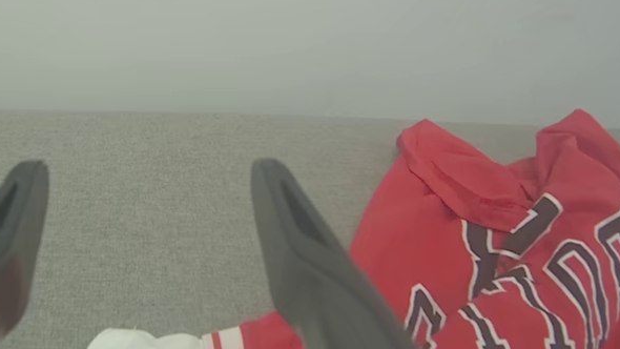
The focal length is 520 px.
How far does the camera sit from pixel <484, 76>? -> 28.6 inches.
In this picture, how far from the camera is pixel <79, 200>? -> 12.3 inches.
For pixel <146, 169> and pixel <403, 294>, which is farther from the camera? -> Pixel <146, 169>.
